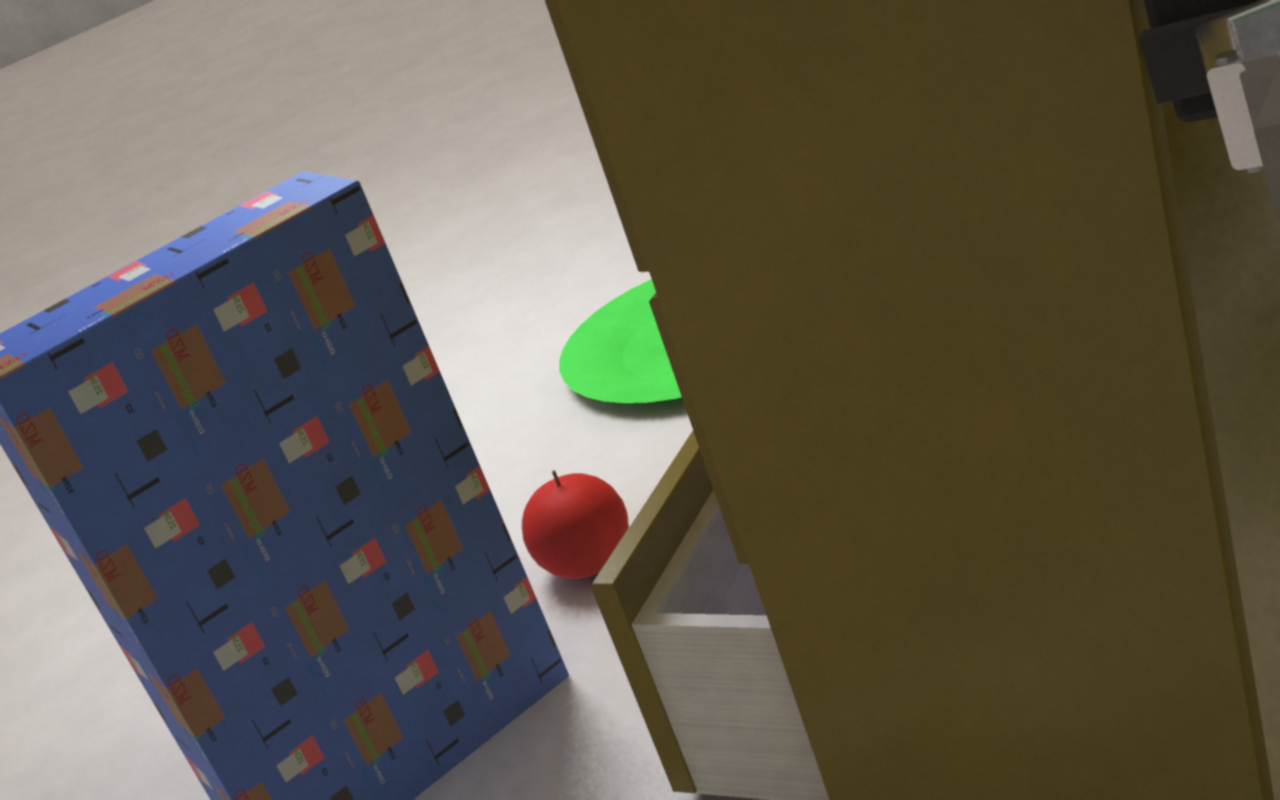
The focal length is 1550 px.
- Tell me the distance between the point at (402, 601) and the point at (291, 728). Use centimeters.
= 8.1
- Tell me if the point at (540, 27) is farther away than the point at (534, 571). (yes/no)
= yes
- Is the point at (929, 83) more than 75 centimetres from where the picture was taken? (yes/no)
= no
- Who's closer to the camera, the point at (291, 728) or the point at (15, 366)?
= point at (15, 366)
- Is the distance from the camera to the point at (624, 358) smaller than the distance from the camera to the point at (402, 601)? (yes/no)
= no
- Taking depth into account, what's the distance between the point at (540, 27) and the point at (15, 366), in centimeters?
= 160.9
